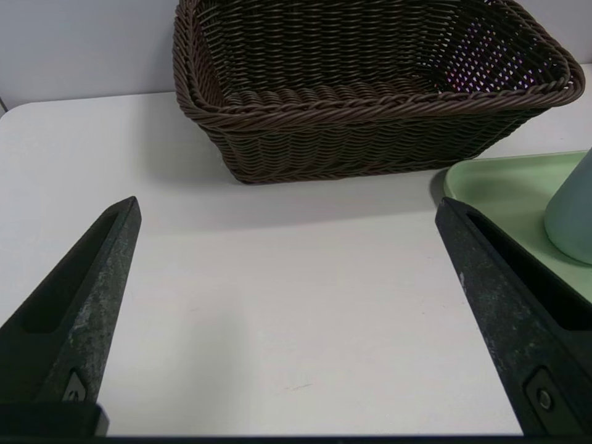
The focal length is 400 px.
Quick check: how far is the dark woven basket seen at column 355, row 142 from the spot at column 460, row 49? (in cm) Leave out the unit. 18.9
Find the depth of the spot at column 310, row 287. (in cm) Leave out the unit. 29.3
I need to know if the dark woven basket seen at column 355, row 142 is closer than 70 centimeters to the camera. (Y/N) Y
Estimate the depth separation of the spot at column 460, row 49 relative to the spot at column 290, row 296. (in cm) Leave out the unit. 12.2
